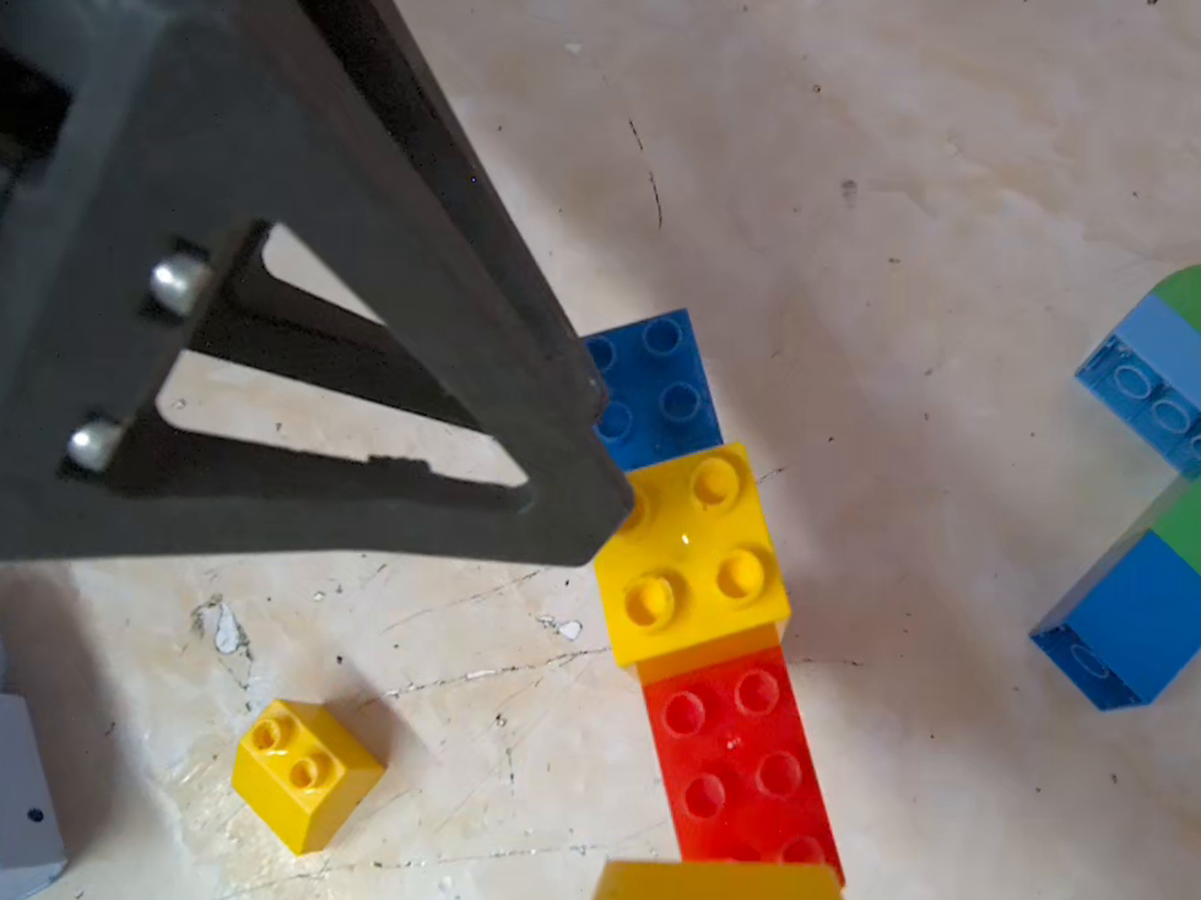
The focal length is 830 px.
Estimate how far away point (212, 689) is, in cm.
27.8
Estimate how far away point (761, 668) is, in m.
0.169
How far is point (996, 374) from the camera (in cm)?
29.4
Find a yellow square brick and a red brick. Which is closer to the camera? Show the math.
Yellow square brick: at (686, 570), depth: about 14.3 cm
Red brick: at (742, 790), depth: about 16.7 cm
Compare the depths: 14.3 < 16.7
Closer to the camera: yellow square brick
